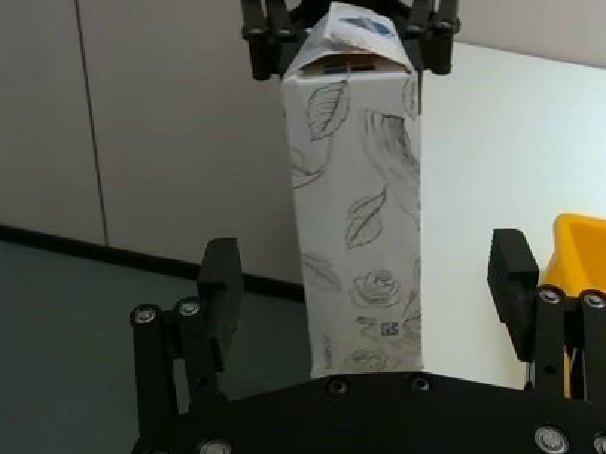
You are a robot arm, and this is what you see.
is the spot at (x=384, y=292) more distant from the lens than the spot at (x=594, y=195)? no
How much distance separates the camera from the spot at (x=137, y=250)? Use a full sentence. The distance from the camera to the spot at (x=137, y=250) is 1398 millimeters.
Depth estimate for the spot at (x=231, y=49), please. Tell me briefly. The depth at the spot at (x=231, y=49) is 998 millimeters.
